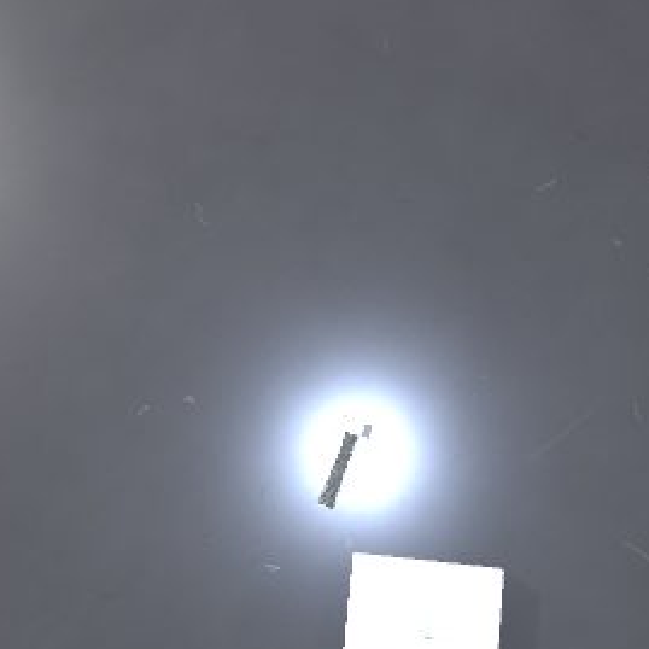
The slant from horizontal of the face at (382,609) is 0°.
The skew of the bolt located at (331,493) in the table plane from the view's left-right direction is 69°.
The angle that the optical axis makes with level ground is 81°.
